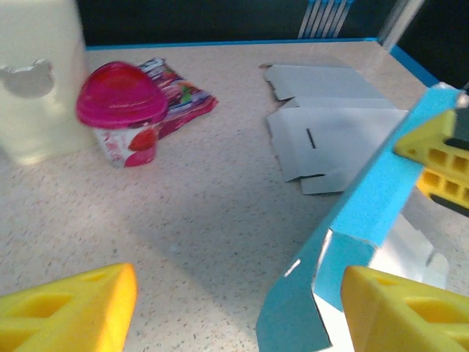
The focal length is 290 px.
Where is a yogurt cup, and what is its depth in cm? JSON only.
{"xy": [121, 103], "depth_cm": 29.9}
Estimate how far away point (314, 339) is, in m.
0.145
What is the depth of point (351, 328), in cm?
8.7
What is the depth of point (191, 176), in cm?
39.4
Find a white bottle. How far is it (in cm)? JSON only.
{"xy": [42, 60], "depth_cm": 27.6}
